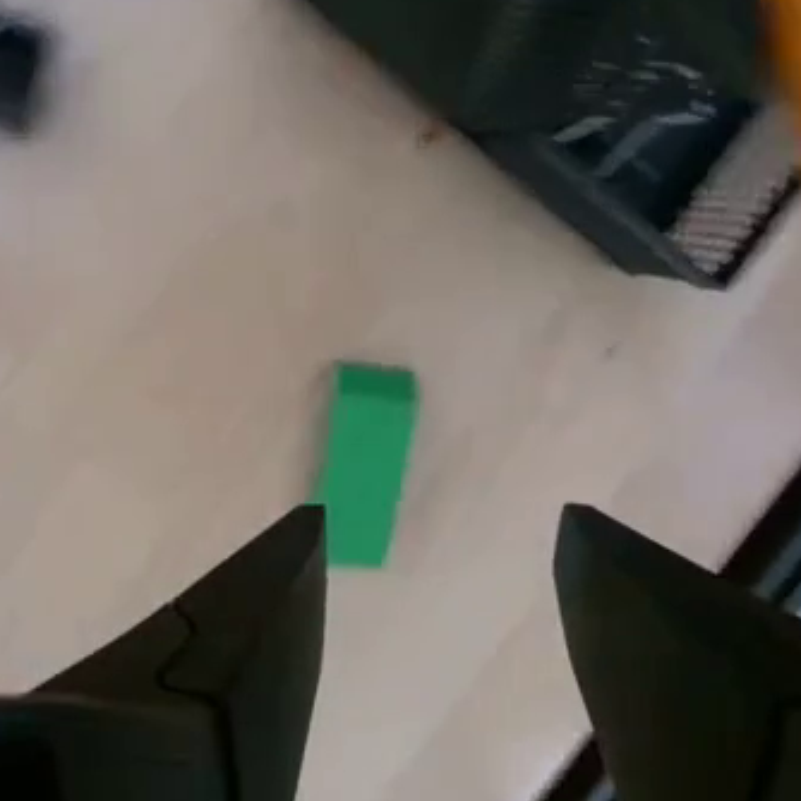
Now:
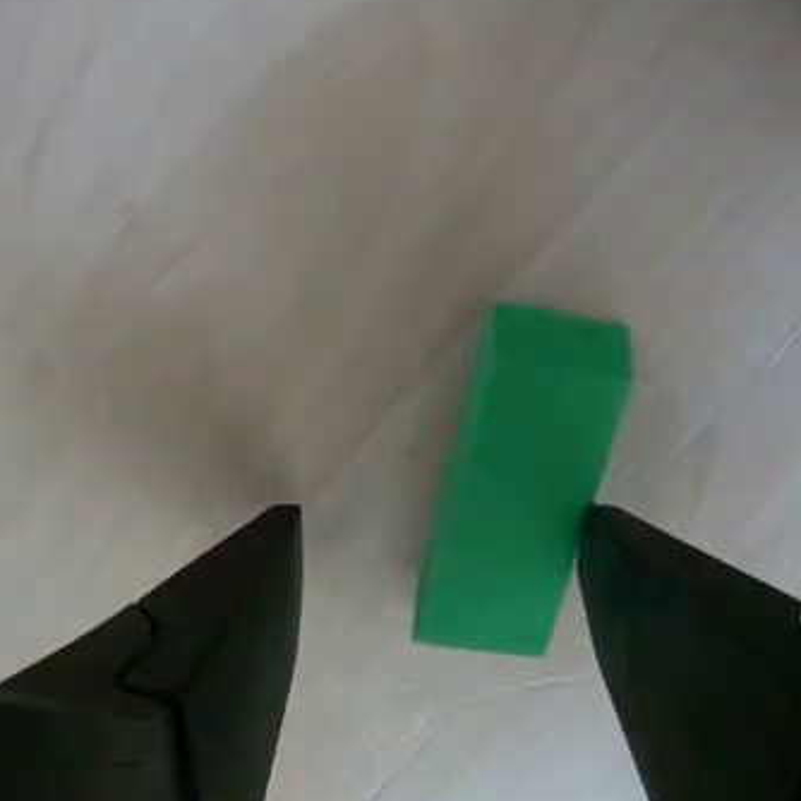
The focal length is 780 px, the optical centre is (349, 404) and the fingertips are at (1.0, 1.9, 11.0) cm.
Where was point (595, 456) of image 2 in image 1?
[404, 442]
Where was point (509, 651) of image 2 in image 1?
[362, 564]
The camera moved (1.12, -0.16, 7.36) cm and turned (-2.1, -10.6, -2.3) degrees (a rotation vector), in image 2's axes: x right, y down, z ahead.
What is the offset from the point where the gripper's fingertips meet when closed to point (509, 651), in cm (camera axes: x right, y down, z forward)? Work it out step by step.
Match in image 1: (362, 564)
Lens distortion: small
With the camera's turn undone = (362, 564) rotated by (2.1, 10.6, 2.3) degrees = (502, 541)
Shift in y = 541 − 651 = -110 px
Pixels from centre = 541 − 404 = 137 px
Depth = (focal length × move down − pixels from centre × move ahead) ÷ shift = (780 × (-0.16) − 137 × 7.36) ÷ (-110) = (-124.8 − 1008.32) ÷ (-110) = -1133.12 ÷ (-110) = 10.3 cm
Right of the camera = (x − centre x) × depth ÷ focal length = (509 − 349) × 10.3 ÷ 780 = 2.1 cm
Down from the camera = (y − centre y) × depth ÷ focal length = (651 − 404) × 10.3 ÷ 780 = 3.3 cm
From the fingertips = (right, down, depth) − fingertips = (2.1, 3.3, 10.3) − (1.0, 1.9, 11.0) = (1.1, 1.4, -0.7) cm
Between the fingers? maybe
